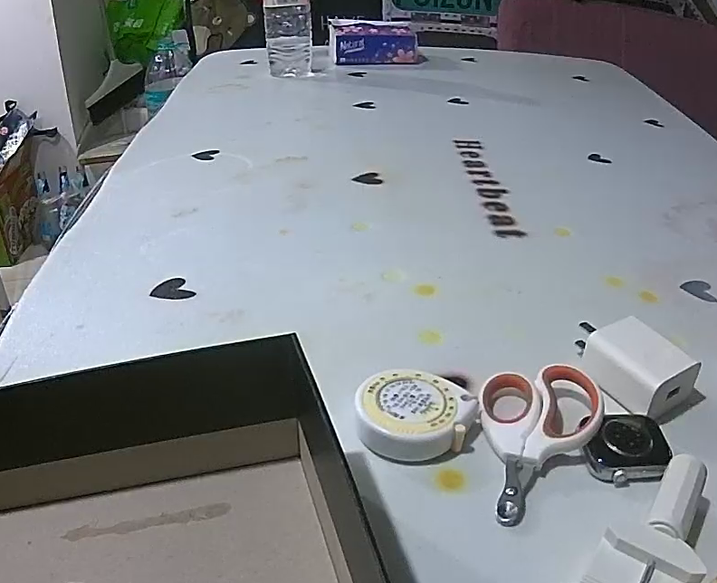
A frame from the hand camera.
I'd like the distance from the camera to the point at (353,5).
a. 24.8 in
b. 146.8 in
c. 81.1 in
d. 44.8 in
c
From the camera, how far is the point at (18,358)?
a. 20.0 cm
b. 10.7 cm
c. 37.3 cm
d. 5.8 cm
c
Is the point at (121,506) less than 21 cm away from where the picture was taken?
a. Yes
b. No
b
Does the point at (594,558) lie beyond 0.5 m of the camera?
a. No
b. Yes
a
